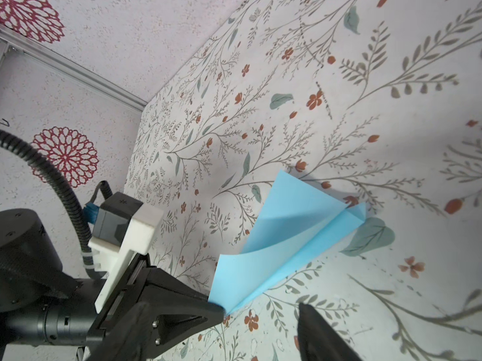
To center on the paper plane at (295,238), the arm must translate right.
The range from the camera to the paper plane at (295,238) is 182 millimetres.
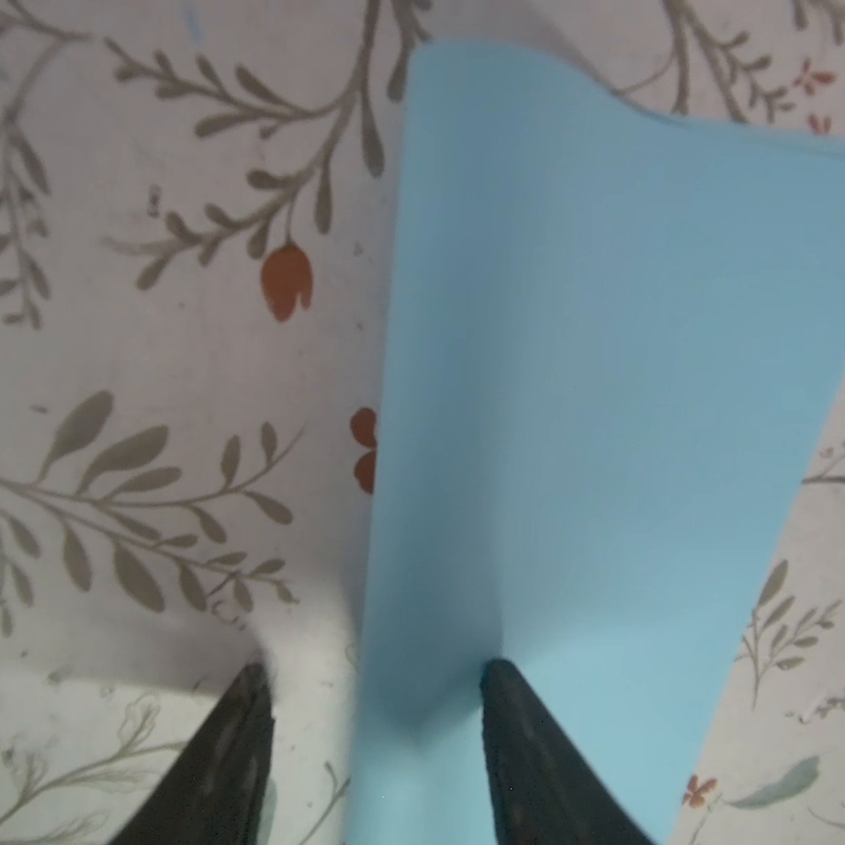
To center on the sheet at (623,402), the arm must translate right.
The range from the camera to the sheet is 85 millimetres.
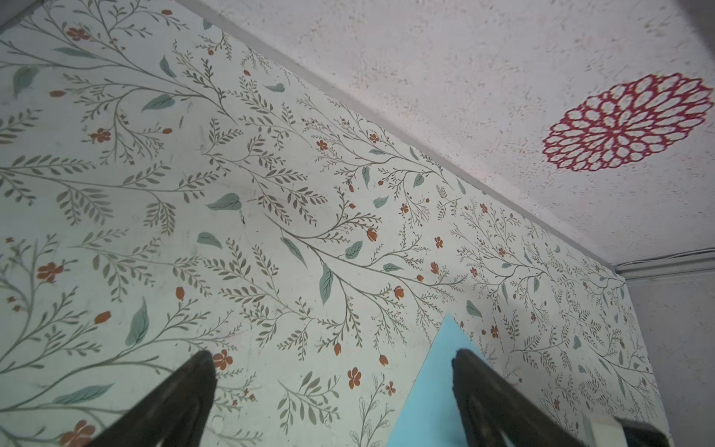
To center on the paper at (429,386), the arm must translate right.
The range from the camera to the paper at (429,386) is 286 millimetres.
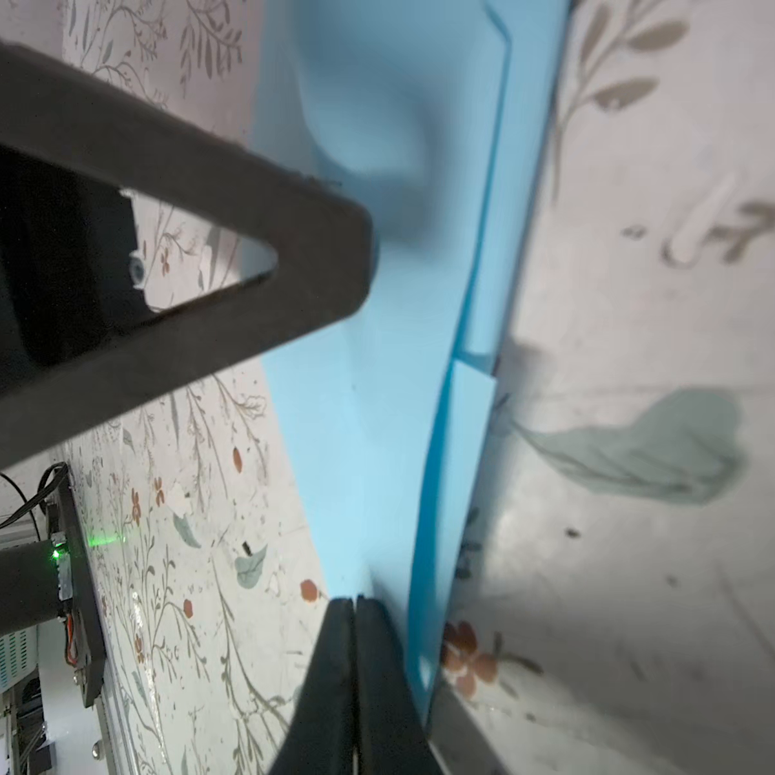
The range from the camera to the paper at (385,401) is 90 millimetres.
